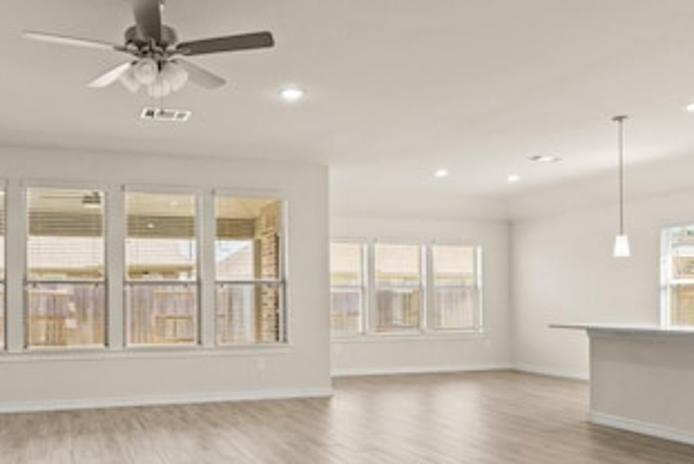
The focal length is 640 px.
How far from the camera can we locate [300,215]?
7.99m

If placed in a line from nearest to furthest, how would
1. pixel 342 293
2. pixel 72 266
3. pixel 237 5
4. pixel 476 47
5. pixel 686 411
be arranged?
1. pixel 237 5
2. pixel 476 47
3. pixel 686 411
4. pixel 72 266
5. pixel 342 293

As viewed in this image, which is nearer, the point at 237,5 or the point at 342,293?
the point at 237,5

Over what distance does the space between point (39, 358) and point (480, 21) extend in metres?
5.31

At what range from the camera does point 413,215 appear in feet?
35.8

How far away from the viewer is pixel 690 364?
5630 millimetres

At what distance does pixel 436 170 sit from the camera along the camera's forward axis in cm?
883

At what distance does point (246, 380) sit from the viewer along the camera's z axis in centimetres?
747

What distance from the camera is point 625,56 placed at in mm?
4971

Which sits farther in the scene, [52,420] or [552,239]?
[552,239]

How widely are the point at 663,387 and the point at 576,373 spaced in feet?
14.8

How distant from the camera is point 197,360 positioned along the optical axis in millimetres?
7222

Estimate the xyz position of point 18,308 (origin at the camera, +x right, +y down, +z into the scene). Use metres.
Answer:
(-3.52, 0.81, 6.38)

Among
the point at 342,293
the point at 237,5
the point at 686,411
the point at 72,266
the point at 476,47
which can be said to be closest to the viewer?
the point at 237,5

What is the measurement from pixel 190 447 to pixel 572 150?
545cm

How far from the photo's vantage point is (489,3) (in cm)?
397

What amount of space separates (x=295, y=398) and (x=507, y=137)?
12.3ft

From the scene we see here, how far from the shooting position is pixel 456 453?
4911mm

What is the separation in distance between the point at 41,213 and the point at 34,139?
80 cm

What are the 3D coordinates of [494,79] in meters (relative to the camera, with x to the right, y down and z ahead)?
(1.07, -1.13, 5.32)

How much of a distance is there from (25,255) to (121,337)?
1373 mm

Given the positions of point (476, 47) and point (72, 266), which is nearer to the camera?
point (476, 47)

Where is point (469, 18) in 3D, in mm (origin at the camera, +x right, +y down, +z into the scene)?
(687, -1244, 4171)
